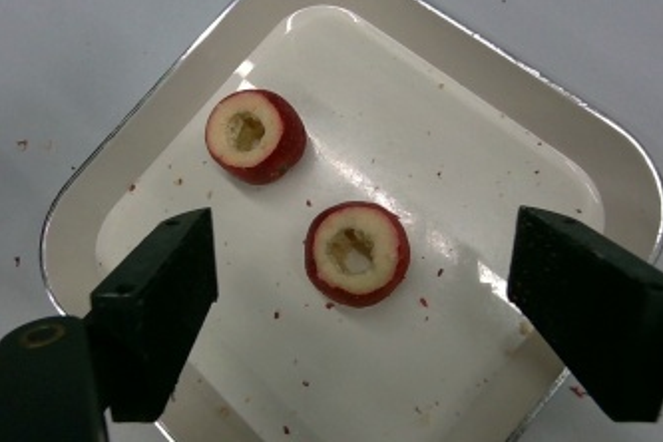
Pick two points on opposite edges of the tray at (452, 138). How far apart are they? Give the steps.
Actual size ≈ 15.0 cm
Edge pixels: (148, 94), (544, 395)
Apparent size = √((544 − 148)² + (395 − 94)²) = 497 px
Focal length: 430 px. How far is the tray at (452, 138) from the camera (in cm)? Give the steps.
Distance = focal length × actual size ÷ apparent size = 430 × 15.0 ÷ 497 = 13.0 cm
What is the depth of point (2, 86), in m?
0.18
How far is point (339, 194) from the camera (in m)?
0.14
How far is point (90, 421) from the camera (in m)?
0.05
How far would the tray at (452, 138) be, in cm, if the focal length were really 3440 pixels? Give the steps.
Distance = focal length × actual size ÷ apparent size = 3440 × 15.0 ÷ 497 = 103.8 cm
